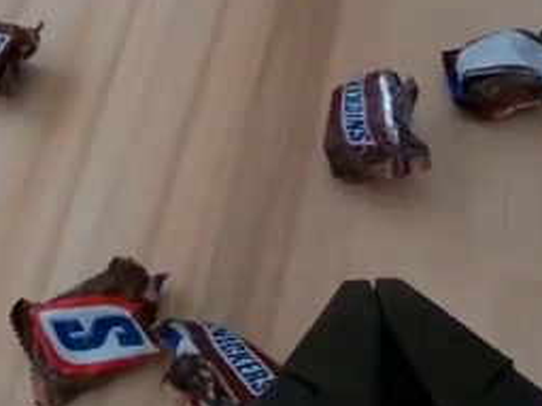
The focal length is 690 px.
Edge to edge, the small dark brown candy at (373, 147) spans 28 millimeters.
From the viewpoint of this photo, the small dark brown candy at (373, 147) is 224 millimeters away.
